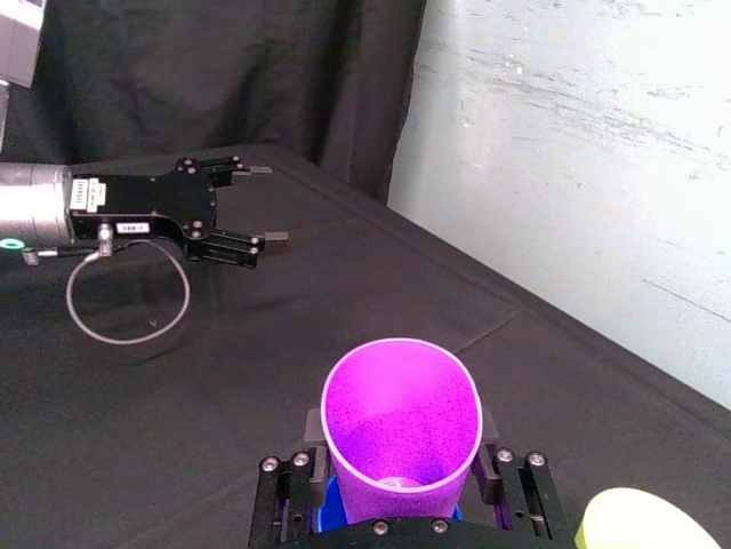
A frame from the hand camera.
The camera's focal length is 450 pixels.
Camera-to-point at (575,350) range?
approximately 0.431 m
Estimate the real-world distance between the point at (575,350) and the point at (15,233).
approximately 0.461 m
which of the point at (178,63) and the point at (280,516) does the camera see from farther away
the point at (178,63)
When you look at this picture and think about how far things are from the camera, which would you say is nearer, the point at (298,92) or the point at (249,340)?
the point at (249,340)
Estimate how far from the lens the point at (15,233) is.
approximately 0.290 m
